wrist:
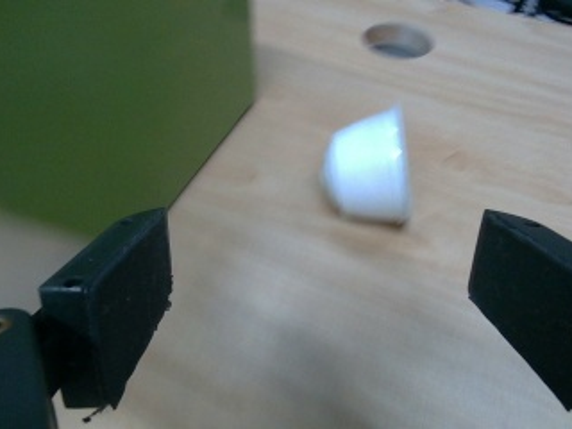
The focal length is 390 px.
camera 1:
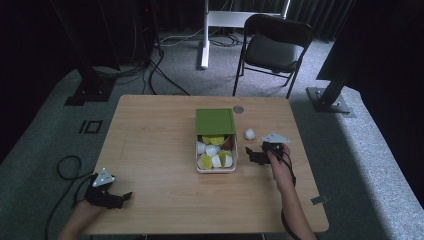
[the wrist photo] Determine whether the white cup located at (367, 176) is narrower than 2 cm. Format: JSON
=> {"result": false}
